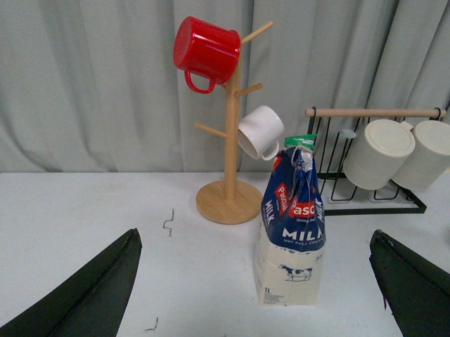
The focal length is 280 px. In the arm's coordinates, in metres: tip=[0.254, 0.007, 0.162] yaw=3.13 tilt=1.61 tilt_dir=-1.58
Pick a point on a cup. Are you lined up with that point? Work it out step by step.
Cup: at (261, 128)
Where the gripper would land if lowered straight down: below the picture
Error right in the picture: about 0.053 m
Error up in the picture: about 0.351 m
Picture right, in the arm's axes = (cos(yaw), sin(yaw)) = (cos(3.13), sin(3.13)) = (-1.000, 0.012)
Picture up, in the arm's axes = (-sin(yaw), cos(yaw)) = (-0.012, -1.000)
Move = error right * picture right + error up * picture up = 0.053 * (-1.000, 0.012) + 0.351 * (-0.012, -1.000) = (-0.057, -0.350) m
Goal = tip + move = (0.254, 0.007) + (-0.057, -0.350) = (0.197, -0.343) m
Distance to move = sqrt((-0.057)^2 + (-0.350)^2) = 0.355 m
Lined up (within 0.02 m)? 0.355 >= 0.02, so no
